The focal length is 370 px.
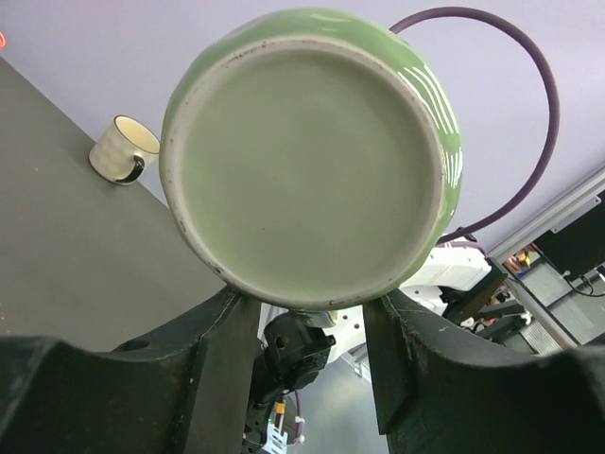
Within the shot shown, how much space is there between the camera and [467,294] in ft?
1.717

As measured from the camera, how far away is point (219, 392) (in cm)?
8.6

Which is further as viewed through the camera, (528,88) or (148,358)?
(528,88)

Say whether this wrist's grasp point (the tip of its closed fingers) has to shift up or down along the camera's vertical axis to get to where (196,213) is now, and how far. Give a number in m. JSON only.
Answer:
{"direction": "up", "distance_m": 0.023}

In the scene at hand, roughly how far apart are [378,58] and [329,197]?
0.121 ft

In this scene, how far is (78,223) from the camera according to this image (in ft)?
1.665

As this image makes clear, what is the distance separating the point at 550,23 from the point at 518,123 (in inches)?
6.60

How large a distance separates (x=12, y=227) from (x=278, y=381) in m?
0.373

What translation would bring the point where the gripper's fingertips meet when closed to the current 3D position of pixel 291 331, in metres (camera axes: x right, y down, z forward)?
(-0.021, 0.114, 0.324)

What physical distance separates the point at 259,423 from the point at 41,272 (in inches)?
12.91

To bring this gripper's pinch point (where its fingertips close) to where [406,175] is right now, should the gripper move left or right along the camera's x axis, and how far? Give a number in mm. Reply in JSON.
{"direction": "right", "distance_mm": 25}

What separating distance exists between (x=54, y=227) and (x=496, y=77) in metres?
0.746

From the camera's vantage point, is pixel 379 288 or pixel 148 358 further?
pixel 379 288

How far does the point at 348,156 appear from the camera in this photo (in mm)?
98

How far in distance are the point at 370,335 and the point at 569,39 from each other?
0.762m

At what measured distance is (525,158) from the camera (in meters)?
0.711

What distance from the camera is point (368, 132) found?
95mm

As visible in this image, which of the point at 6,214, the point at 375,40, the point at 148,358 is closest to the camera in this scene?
the point at 148,358

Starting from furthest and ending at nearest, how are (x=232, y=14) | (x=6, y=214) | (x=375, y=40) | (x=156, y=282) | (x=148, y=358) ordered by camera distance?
1. (x=232, y=14)
2. (x=156, y=282)
3. (x=6, y=214)
4. (x=375, y=40)
5. (x=148, y=358)

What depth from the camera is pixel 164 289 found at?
0.548 metres

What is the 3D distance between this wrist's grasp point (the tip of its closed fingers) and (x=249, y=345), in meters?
0.040

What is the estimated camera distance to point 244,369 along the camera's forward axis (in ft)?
0.377

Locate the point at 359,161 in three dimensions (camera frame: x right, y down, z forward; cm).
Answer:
(1.4, -1.8, 9.8)

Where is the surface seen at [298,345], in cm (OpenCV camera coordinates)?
(-1.1, 14.7, 46.0)

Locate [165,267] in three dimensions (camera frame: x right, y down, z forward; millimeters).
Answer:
(-225, 63, 587)

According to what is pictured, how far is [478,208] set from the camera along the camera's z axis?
0.751 meters

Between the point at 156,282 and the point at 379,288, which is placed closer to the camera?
the point at 379,288
